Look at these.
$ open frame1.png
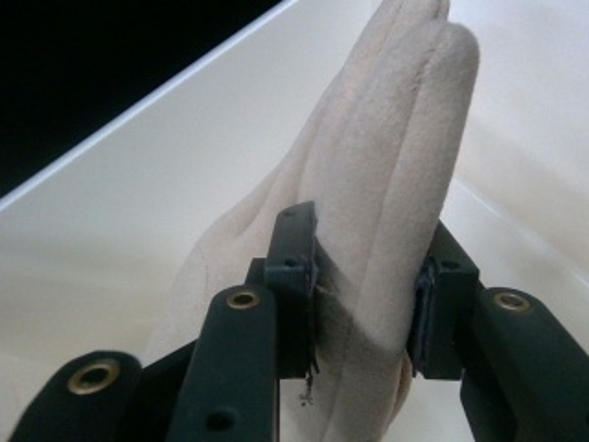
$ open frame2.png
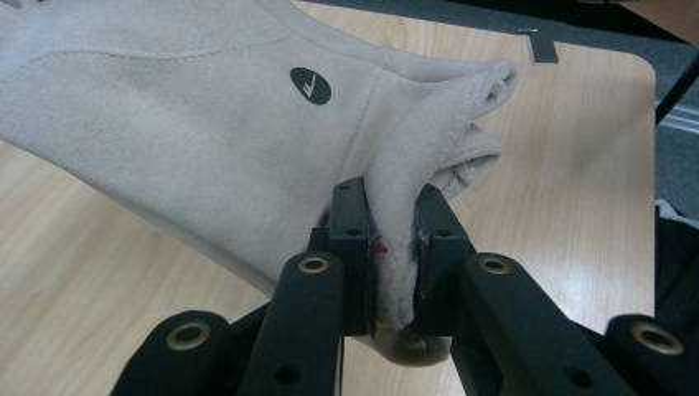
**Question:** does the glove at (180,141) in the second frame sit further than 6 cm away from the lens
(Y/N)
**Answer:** Y

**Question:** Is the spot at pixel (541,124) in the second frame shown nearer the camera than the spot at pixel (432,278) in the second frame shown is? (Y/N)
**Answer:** N

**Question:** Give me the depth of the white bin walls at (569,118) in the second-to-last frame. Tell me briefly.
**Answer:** Maybe 15 cm.

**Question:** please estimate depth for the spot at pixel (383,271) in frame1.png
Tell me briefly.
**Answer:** Its depth is about 8 cm.

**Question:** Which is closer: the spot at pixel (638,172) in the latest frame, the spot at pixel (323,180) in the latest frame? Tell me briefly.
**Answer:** The spot at pixel (323,180) in the latest frame is closest.

